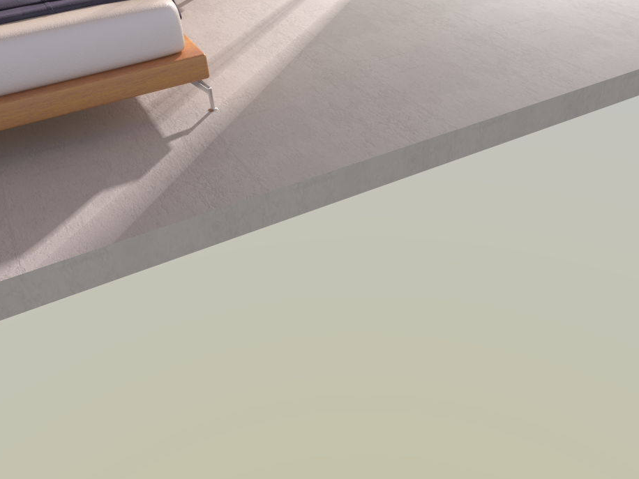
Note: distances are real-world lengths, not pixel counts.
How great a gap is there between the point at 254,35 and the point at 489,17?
5.15 feet

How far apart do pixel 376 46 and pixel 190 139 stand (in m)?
1.45

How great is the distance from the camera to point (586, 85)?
10.7 ft

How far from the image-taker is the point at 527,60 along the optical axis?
3.55 m

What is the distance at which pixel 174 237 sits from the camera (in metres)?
2.54

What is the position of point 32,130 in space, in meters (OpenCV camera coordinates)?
(-1.48, -0.56, 3.20)

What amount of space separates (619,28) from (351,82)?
1.80 metres

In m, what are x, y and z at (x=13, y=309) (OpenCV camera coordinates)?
(-1.17, 0.27, 2.38)

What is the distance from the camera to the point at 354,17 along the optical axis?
4.25 meters

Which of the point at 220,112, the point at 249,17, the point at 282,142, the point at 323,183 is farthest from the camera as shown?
the point at 249,17

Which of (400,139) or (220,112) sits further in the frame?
(220,112)

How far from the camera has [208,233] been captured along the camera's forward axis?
2.62m

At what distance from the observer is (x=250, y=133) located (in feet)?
10.0

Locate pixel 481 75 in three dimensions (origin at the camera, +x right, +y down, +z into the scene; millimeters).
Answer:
(902, -912, 3426)

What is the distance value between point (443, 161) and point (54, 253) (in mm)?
1813

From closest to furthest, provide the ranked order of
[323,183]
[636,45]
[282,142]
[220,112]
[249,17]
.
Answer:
[323,183]
[282,142]
[220,112]
[636,45]
[249,17]

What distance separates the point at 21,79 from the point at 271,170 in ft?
3.90

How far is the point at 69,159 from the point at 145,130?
15.7 inches

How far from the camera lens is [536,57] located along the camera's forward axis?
358cm

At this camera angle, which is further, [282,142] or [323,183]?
[282,142]

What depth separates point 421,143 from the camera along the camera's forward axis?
2910 millimetres

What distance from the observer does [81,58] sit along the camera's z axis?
112 inches

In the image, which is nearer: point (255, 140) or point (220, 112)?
point (255, 140)
